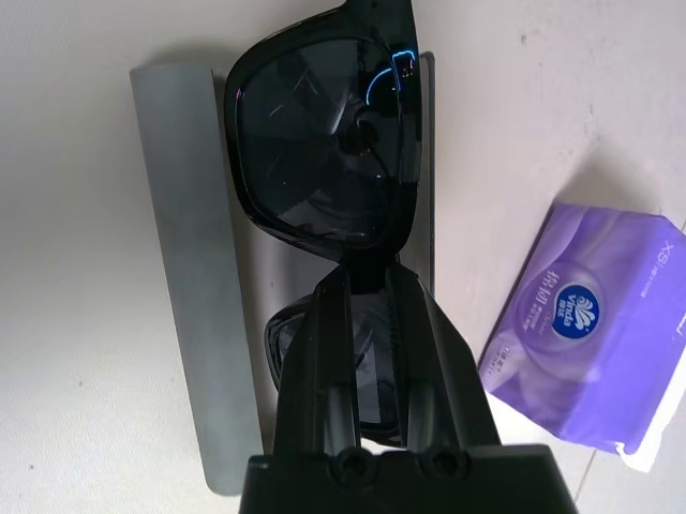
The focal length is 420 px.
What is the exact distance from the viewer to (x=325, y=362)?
0.285 ft

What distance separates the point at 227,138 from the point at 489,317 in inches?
7.40

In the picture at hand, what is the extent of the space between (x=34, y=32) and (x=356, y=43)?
0.337ft

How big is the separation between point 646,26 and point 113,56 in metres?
0.305

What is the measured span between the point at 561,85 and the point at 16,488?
0.315 m

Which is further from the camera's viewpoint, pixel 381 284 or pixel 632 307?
pixel 632 307

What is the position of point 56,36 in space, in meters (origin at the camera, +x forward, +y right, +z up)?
(0.131, -0.089, 0.069)

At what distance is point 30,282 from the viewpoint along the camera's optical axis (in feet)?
0.458

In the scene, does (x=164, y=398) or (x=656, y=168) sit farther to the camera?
(x=656, y=168)

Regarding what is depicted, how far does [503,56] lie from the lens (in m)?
0.215

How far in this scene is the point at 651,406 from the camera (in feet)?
0.706

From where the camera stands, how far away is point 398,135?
0.347 feet

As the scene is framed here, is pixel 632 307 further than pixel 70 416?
Yes

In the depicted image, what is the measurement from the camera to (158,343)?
6.42 inches

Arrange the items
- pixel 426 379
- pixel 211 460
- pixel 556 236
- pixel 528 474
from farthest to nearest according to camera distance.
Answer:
pixel 556 236
pixel 211 460
pixel 426 379
pixel 528 474

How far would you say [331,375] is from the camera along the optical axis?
8.4cm

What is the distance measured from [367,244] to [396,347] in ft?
0.105

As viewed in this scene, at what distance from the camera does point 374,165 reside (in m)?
0.109

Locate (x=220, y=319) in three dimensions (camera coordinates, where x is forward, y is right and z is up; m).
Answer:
(0.145, -0.041, -0.022)

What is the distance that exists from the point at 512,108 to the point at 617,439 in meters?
0.180

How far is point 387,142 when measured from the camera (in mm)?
107

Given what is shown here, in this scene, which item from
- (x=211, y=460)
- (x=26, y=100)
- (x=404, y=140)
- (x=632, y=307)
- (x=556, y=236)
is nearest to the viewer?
(x=404, y=140)

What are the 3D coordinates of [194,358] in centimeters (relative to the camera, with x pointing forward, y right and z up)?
(15.0, -5.2, -3.7)
